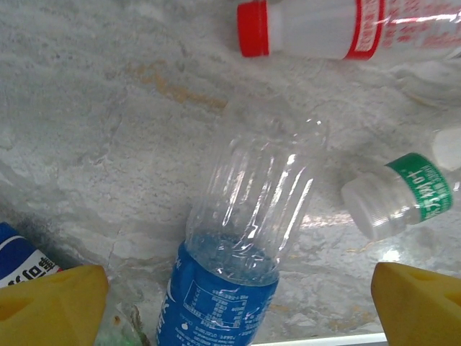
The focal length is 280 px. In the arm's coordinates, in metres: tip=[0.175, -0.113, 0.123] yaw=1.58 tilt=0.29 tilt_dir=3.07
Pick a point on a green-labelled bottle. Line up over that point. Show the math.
Green-labelled bottle: pixel (403, 194)
Where the gripper would land: (234, 198)
Gap right in the picture ≈ 0.095 m
Gap up in the picture ≈ 0.012 m
Picture right, in the arm's axes = (cos(yaw), sin(yaw)) = (cos(1.58), sin(1.58)) = (-0.009, 1.000)
Picture up, in the arm's axes = (-sin(yaw), cos(yaw)) = (-1.000, -0.009)
Move = gap right × picture right + gap up × picture up = 0.095 × (-0.009, 1.000) + 0.012 × (-1.000, -0.009) = (-0.013, 0.095) m
New position = tip + move = (0.175, -0.113) + (-0.013, 0.095) = (0.162, -0.018) m
Length of the move = √((-0.013)² + 0.095²) = 0.096 m
Lined up before moving (within 0.02 m)? 0.096 ≥ 0.02, so no
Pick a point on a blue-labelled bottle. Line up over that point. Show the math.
Blue-labelled bottle: pixel (230, 287)
Where the gripper would land: (234, 198)
Gap right in the picture ≈ -0.003 m
Gap up in the picture ≈ -0.035 m
Picture right, in the arm's axes = (cos(yaw), sin(yaw)) = (cos(1.58), sin(1.58)) = (-0.009, 1.000)
Picture up, in the arm's axes = (-sin(yaw), cos(yaw)) = (-1.000, -0.009)
Move = gap right × picture right + gap up × picture up = -0.003 × (-0.009, 1.000) + (-0.035) × (-1.000, -0.009) = (0.035, -0.003) m
New position = tip + move = (0.175, -0.113) + (0.035, -0.003) = (0.210, -0.116) m
Length of the move = √(0.035² + (-0.003)²) = 0.035 m
Lined up before moving (within 0.02 m)? 0.035 ≥ 0.02, so no
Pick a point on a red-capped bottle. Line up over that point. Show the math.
Red-capped bottle: pixel (323, 29)
Where the gripper would land: (234, 198)
Gap right in the picture ≈ 0.047 m
Gap up in the picture ≈ 0.102 m
Picture right, in the arm's axes = (cos(yaw), sin(yaw)) = (cos(1.58), sin(1.58)) = (-0.009, 1.000)
Picture up, in the arm's axes = (-sin(yaw), cos(yaw)) = (-1.000, -0.009)
Move = gap right × picture right + gap up × picture up = 0.047 × (-0.009, 1.000) + 0.102 × (-1.000, -0.009) = (-0.102, 0.046) m
New position = tip + move = (0.175, -0.113) + (-0.102, 0.046) = (0.073, -0.067) m
Length of the move = √((-0.102)² + 0.046²) = 0.112 m
Lined up before moving (within 0.02 m)? 0.112 ≥ 0.02, so no
